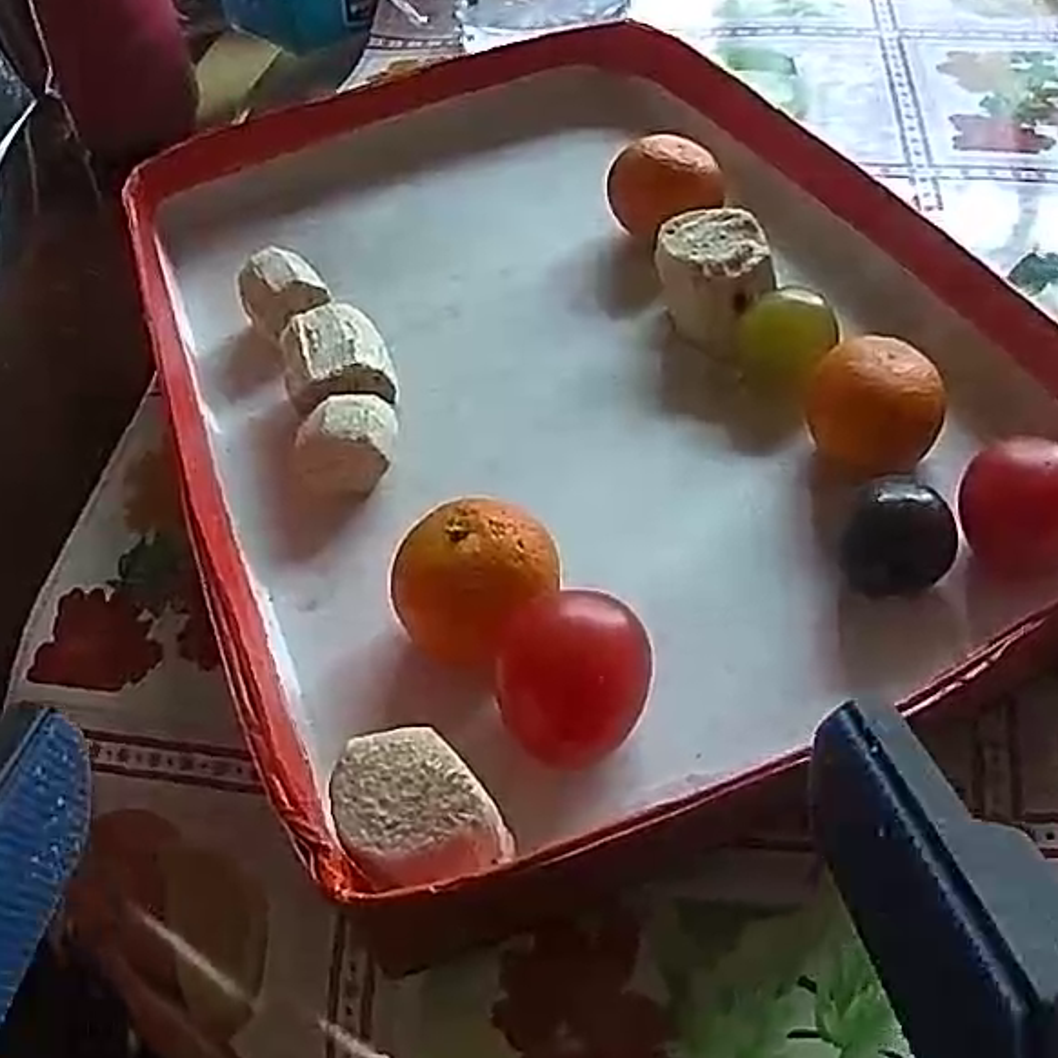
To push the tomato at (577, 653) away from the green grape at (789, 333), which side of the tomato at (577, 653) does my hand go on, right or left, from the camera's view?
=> right
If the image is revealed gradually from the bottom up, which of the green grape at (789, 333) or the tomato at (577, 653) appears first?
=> the tomato
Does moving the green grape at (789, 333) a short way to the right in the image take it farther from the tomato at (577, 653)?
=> yes
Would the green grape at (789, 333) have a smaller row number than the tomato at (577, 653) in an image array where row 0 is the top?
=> yes
